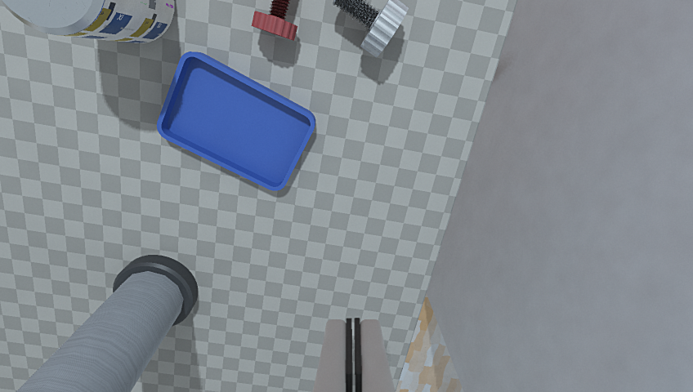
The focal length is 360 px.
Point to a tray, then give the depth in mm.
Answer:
(234, 121), 361 mm

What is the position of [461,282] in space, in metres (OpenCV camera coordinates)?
(0.309, 0.234, 0.968)

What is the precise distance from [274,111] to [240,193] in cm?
9.7

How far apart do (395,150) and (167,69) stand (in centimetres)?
23.8

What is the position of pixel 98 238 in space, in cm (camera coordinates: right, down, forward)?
(-28.0, 4.7, 40.6)

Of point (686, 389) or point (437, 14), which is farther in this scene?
point (686, 389)

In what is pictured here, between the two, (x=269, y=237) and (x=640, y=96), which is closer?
(x=269, y=237)

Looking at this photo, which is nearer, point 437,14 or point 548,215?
point 437,14

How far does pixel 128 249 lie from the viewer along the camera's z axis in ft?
1.351

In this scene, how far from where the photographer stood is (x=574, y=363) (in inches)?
21.26

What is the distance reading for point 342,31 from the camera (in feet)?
1.107

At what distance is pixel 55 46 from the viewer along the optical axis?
1.106 feet

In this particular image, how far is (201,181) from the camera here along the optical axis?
0.385 m

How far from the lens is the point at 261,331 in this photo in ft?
1.493

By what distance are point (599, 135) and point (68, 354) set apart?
713mm

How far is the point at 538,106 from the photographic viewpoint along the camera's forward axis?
749 millimetres

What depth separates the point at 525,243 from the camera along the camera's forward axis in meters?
0.713

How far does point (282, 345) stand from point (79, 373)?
0.234 m

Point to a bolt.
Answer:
[275, 20]
